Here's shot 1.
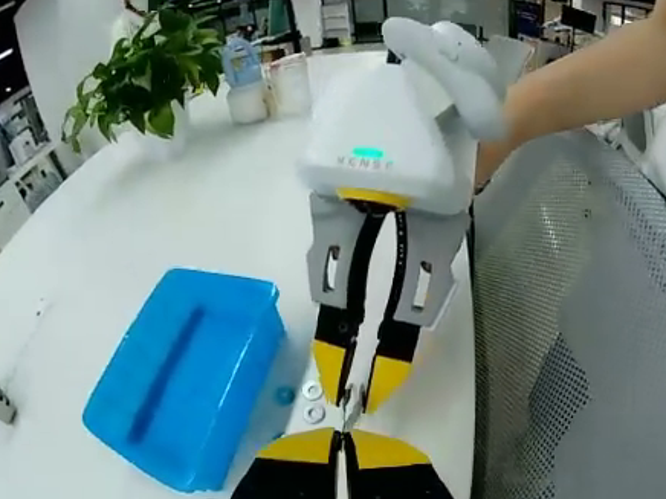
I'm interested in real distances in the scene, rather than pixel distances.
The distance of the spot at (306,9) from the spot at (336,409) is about 6.103 metres.
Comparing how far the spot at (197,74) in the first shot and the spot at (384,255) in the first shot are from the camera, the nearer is the spot at (384,255) in the first shot.
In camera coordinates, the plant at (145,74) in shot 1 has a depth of 0.447 metres.
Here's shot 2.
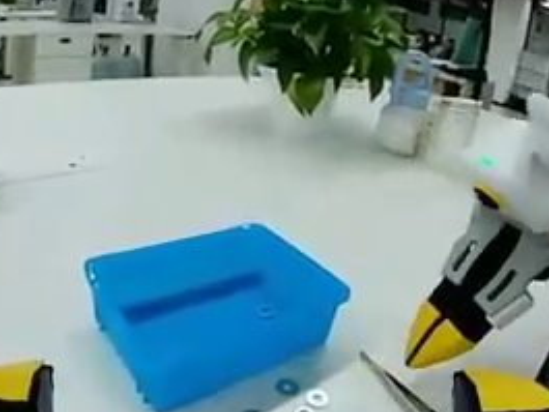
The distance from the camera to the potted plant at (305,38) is 0.682 metres.
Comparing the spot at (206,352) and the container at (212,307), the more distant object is the container at (212,307).
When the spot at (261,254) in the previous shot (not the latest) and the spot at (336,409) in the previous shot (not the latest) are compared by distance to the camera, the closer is the spot at (336,409) in the previous shot (not the latest).
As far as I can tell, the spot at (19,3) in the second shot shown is 3.818 metres from the camera.
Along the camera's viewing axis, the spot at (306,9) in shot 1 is 4.475 metres out.
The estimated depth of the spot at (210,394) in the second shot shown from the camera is 0.272 metres.
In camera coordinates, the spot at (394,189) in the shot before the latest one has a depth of 0.100 metres.
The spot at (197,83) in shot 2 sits 1.164 metres from the camera.
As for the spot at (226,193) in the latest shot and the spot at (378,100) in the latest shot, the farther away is the spot at (378,100) in the latest shot.
